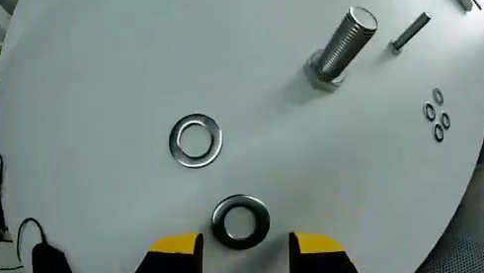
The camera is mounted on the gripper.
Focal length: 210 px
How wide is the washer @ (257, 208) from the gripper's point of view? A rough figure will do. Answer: 4 centimetres
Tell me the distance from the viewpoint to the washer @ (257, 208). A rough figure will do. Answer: 13 centimetres
